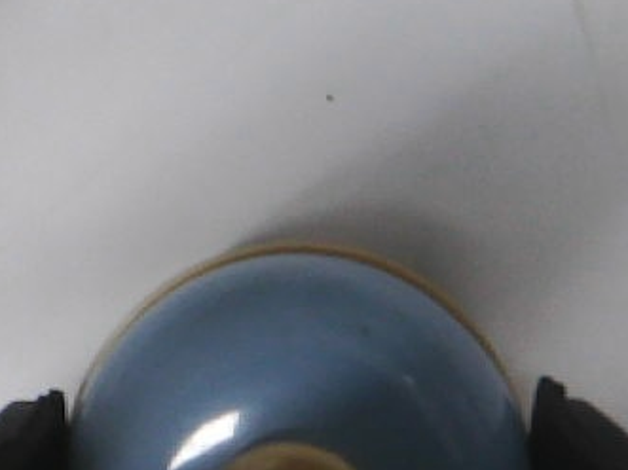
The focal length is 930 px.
depth to the surface at x=236, y=137: 15.3 centimetres
camera-nearest of the surface at x=46, y=343 and the surface at x=67, y=463: the surface at x=67, y=463
distance from camera to the surface at x=399, y=414: 9.7 centimetres
the surface at x=461, y=42 camera depth: 15.5 centimetres
the surface at x=382, y=82 depth (from camera): 15.4 centimetres
